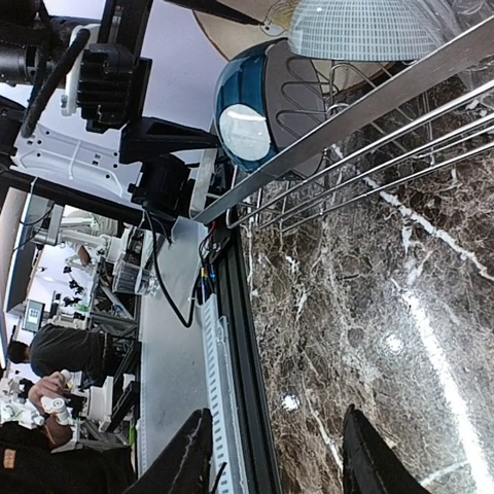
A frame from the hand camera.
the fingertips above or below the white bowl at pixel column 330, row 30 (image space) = below
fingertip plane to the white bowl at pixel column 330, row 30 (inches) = 6.3
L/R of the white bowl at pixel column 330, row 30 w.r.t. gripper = right
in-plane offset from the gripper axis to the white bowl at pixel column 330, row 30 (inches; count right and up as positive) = (1.3, 5.0)
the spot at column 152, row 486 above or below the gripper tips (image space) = below
